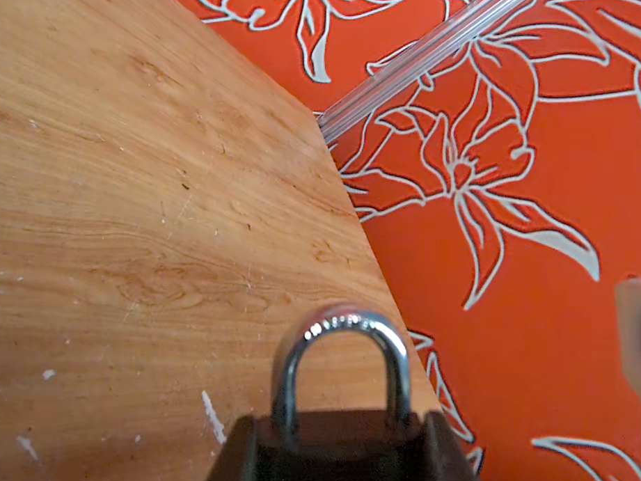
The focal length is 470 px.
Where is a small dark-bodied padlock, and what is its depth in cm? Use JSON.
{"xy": [340, 460], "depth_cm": 7.7}
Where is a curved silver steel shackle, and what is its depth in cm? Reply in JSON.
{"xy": [363, 321], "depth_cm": 8.7}
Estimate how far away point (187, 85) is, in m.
0.428
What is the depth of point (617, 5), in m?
0.661
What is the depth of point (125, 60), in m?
0.363
